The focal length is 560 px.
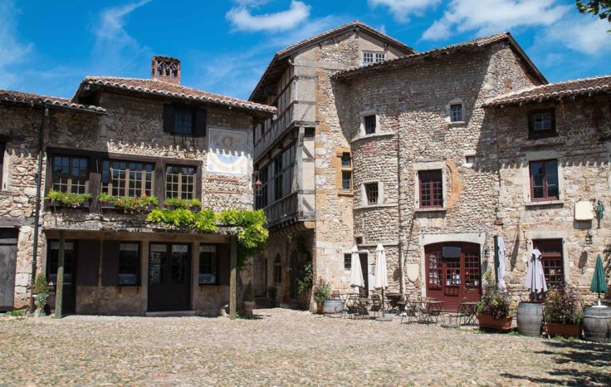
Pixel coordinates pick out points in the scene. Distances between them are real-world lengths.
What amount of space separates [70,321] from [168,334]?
3.22 metres

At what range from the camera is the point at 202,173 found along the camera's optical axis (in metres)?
17.7

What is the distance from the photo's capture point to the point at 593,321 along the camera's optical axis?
1273 cm

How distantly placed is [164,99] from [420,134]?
956 centimetres

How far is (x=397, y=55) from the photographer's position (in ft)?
80.4

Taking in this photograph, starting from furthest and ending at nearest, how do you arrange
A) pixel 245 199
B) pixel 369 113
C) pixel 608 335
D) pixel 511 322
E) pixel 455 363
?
pixel 369 113 → pixel 245 199 → pixel 511 322 → pixel 608 335 → pixel 455 363

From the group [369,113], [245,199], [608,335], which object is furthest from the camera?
[369,113]

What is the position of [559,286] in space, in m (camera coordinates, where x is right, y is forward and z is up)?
(8.27, 18.20, -3.02)

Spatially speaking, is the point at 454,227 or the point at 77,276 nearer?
the point at 77,276

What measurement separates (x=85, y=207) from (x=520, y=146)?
47.0 feet

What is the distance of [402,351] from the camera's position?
11133mm

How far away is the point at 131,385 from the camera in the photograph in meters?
7.68

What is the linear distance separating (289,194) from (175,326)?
1007 centimetres

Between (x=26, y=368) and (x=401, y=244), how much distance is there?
14.7m

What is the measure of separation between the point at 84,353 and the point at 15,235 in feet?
22.6

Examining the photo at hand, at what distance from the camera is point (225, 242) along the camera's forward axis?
59.5 ft

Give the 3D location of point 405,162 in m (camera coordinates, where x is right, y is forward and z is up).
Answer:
(3.80, 21.22, 1.18)

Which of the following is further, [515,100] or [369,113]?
[369,113]

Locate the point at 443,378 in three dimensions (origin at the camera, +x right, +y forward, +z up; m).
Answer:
(2.13, 8.59, -2.84)

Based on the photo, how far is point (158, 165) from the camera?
17125 mm

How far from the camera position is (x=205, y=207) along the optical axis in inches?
691

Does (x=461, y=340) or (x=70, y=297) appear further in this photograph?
(x=70, y=297)

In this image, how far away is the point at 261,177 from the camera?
95.6ft
